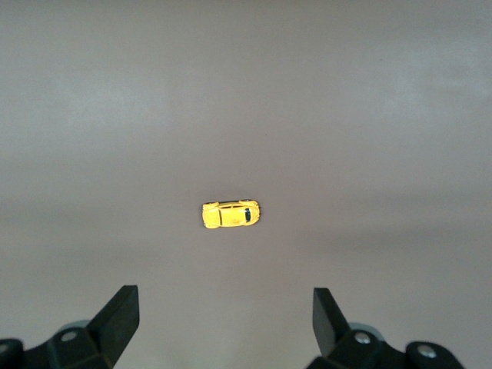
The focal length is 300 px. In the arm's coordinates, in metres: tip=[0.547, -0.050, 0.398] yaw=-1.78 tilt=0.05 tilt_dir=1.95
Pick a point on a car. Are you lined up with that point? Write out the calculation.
Car: at (238, 213)
Spot straight below the gripper: (249, 187)
Error right in the picture ≈ -0.018 m
Error up in the picture ≈ -0.042 m
Picture right, in the arm's axes = (cos(yaw), sin(yaw)) = (cos(-1.78), sin(-1.78)) = (-0.208, -0.978)
Picture up, in the arm's axes = (-sin(yaw), cos(yaw)) = (0.978, -0.208)
Move = error right × picture right + error up × picture up = -0.018 × (-0.208, -0.978) + (-0.042) × (0.978, -0.208) = (-0.037, 0.026) m
New position = tip + move = (0.547, -0.050) + (-0.037, 0.026) = (0.510, -0.024) m
Length of the move = √((-0.037)² + 0.026²) = 0.045 m
Lined up (within 0.02 m)? 0.045 ≥ 0.02, so no
